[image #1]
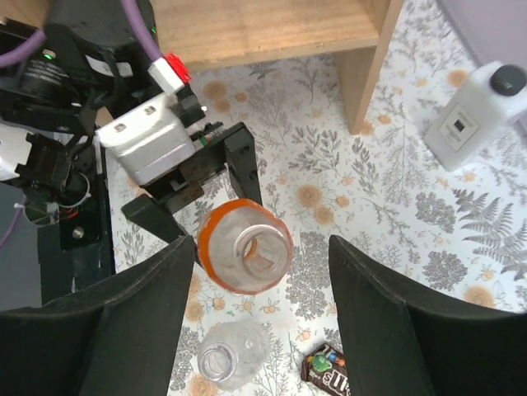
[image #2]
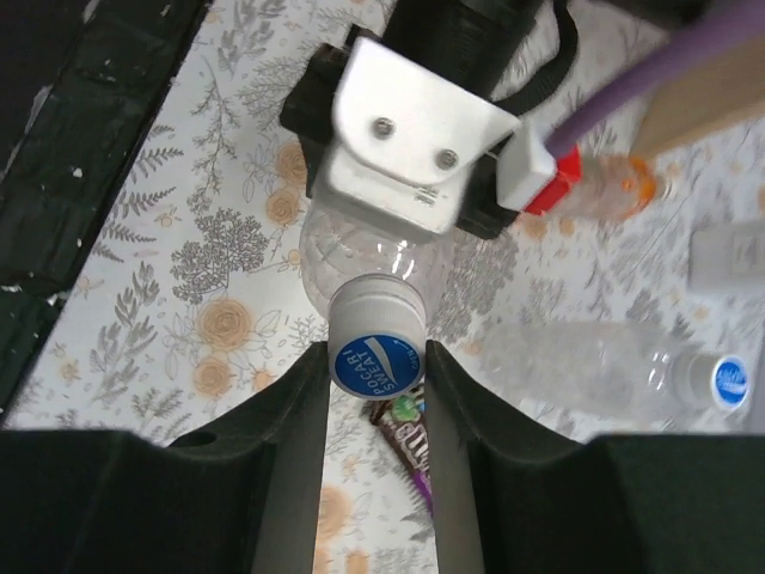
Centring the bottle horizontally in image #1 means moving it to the left.
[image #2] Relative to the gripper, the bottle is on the right.
